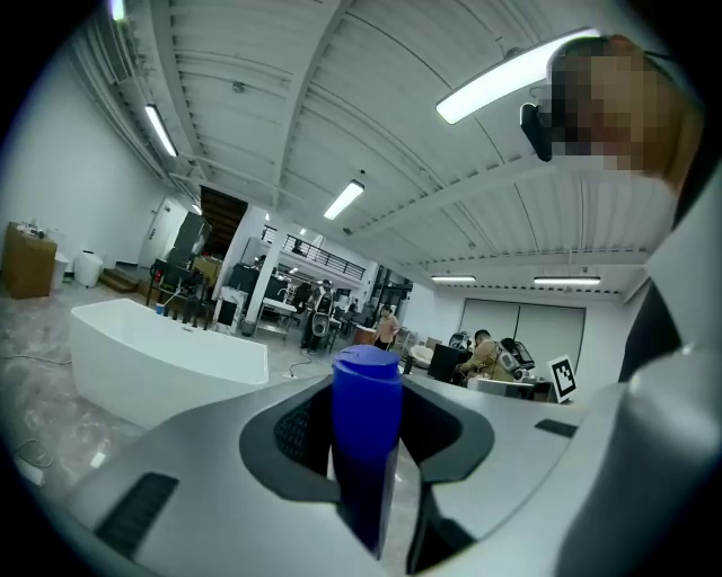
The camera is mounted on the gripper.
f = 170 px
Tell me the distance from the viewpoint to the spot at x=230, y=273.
roughly 3.41 m
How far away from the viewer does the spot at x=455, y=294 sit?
roughly 5.31 m
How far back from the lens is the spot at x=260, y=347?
roughly 1.40 m
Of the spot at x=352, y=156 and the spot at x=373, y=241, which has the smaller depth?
the spot at x=352, y=156
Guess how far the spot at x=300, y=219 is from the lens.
roughly 3.61 m
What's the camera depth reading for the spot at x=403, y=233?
roughly 3.27 m
